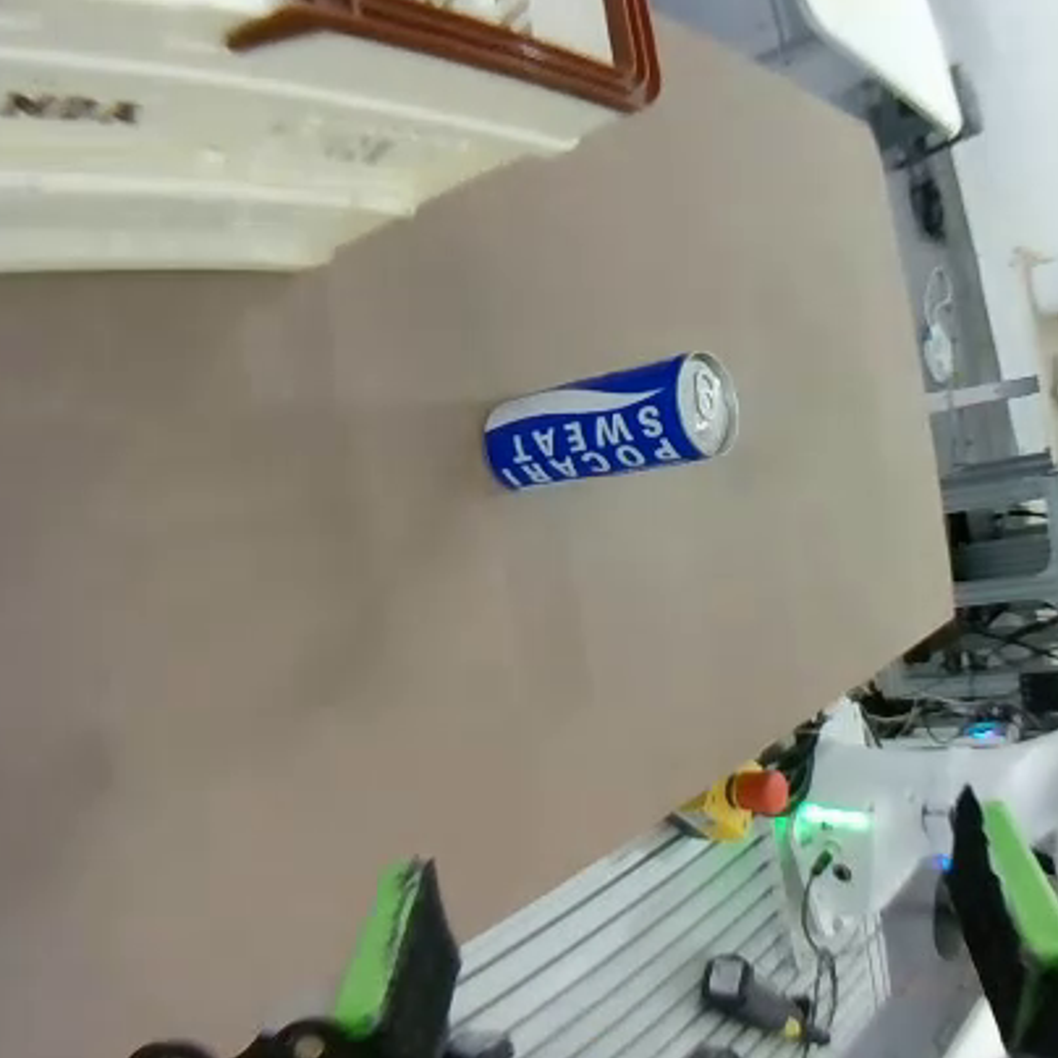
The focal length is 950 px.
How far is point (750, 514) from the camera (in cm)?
71.7
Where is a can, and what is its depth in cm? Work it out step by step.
Location: (611, 422)
Opposite edges: (598, 376), (622, 473)
Span in the image = √((622 - 598)² + (473 - 376)²) = 100 px
Actual span ≈ 4.8 cm
Depth = focal length × actual span / span in the image = 950 × 4.8 / 100 = 45.6 cm
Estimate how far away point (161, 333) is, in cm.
35.3
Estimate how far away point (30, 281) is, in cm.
30.4
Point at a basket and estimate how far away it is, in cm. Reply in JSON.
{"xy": [226, 119], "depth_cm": 24.0}
